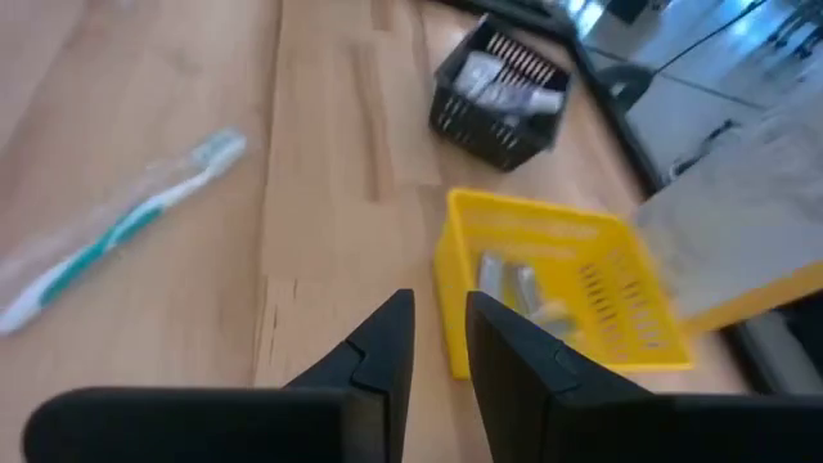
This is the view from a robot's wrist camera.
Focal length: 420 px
In tool terms, how much left/right and up/down until the tool tip points at the toothbrush at (221, 149)?
Answer:
left by 5.1 in; up by 0.5 in
Determine how far the end effector tips are from the yellow basket at (581, 248).
Answer:
9.7 in
What's the distance from my viewpoint to the toothbrush at (221, 149)?
Answer:
10.5 in
